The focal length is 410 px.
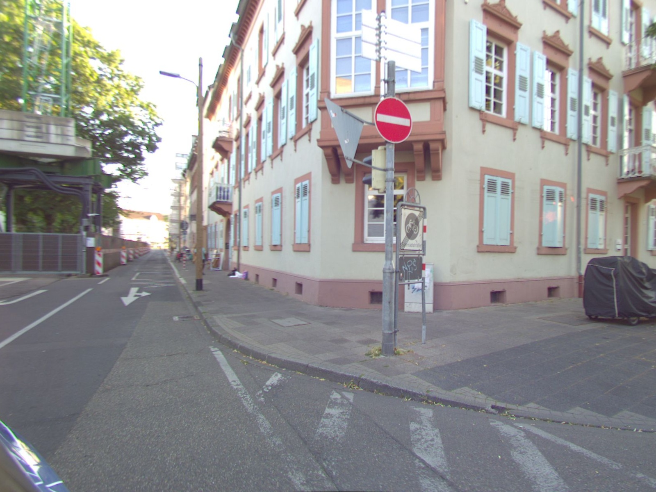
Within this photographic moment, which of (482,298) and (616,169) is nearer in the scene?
(482,298)

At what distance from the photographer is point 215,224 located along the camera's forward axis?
28646 millimetres

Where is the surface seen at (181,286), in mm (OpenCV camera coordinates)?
(-5812, 1561, 16535)

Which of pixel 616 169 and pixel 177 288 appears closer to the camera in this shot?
pixel 616 169

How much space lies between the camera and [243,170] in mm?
19051

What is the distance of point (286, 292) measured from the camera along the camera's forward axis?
12021 millimetres

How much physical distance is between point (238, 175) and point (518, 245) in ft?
50.0

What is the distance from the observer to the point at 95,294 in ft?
44.0

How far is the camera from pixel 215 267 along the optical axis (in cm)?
2650

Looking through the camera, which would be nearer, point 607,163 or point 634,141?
point 607,163

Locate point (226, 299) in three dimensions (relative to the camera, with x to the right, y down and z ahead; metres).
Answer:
(-2.83, 1.46, 11.53)

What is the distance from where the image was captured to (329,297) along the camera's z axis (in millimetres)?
9556

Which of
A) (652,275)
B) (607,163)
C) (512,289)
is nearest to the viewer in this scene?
(652,275)

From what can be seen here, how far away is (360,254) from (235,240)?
43.6 ft

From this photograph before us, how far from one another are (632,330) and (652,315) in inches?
19.4

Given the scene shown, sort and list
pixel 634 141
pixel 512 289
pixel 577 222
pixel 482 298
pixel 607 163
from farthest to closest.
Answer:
pixel 634 141 → pixel 607 163 → pixel 577 222 → pixel 512 289 → pixel 482 298

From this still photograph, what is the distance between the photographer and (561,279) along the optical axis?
11077 mm

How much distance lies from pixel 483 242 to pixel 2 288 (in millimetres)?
15865

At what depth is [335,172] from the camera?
932cm

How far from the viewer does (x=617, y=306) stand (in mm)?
7272

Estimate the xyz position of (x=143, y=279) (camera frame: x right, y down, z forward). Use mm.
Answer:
(-8755, 1573, 19875)

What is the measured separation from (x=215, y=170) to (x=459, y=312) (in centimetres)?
2418

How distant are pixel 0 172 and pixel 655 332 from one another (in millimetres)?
28939
